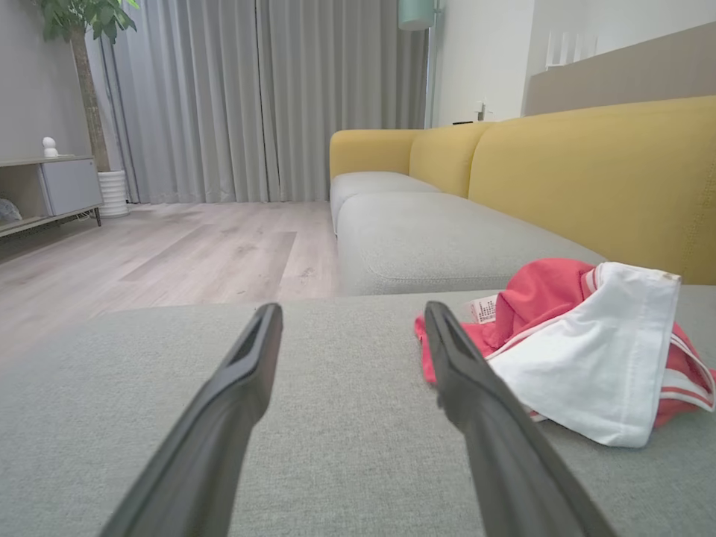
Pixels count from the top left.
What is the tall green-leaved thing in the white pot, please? A potted plant.
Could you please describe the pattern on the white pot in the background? Horizontal ridges.
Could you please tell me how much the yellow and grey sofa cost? I can't tell from the photo.
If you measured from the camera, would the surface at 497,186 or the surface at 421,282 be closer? The surface at 421,282
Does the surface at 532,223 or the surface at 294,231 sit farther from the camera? The surface at 294,231
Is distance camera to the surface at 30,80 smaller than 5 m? Yes
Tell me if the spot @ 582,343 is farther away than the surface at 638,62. No
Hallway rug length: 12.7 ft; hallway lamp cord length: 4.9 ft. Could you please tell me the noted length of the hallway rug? 12.7 ft.
